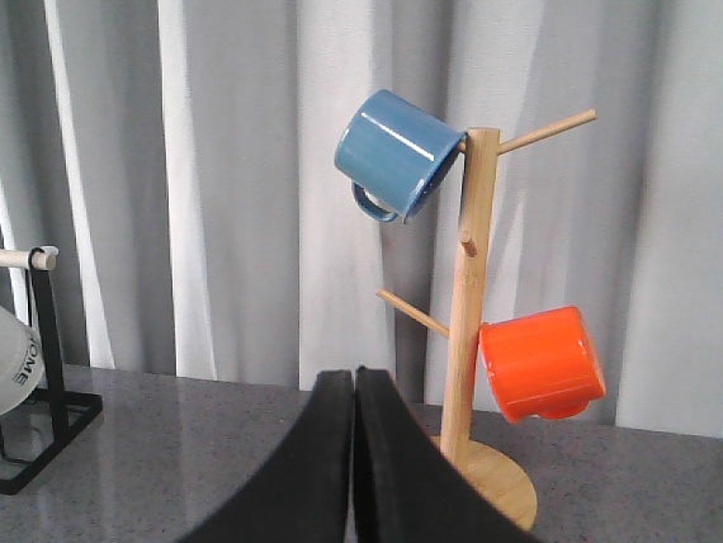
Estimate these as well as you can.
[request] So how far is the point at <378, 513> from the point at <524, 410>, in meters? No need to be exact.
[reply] 0.39 meters
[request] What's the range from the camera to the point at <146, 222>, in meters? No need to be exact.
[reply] 0.66 meters
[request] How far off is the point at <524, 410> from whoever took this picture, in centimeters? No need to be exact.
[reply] 43 centimeters
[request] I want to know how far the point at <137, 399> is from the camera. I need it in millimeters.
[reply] 625 millimeters
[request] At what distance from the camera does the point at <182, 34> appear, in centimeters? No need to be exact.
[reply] 55 centimeters
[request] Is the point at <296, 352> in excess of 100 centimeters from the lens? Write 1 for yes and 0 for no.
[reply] 0
